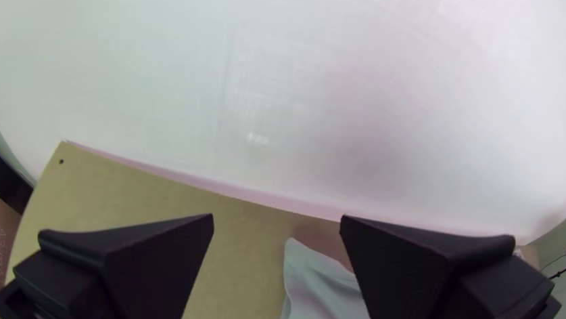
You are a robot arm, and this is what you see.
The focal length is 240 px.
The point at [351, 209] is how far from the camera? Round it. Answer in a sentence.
The point at [351, 209] has a depth from the camera of 10 in.
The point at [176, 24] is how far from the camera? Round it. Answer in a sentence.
The point at [176, 24] has a depth from the camera of 4 in.
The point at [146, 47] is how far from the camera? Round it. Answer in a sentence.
The point at [146, 47] has a depth from the camera of 5 in.
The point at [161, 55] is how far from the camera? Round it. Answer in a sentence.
The point at [161, 55] has a depth from the camera of 5 in.
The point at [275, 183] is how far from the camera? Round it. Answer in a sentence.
The point at [275, 183] has a depth from the camera of 9 in.
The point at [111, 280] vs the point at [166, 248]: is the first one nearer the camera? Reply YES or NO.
YES
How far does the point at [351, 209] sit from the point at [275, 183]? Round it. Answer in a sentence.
The point at [275, 183] and the point at [351, 209] sit about 4 in from each other.
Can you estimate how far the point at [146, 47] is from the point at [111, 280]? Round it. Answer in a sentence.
A string stretched from the point at [111, 280] to the point at [146, 47] would measure 6 in.
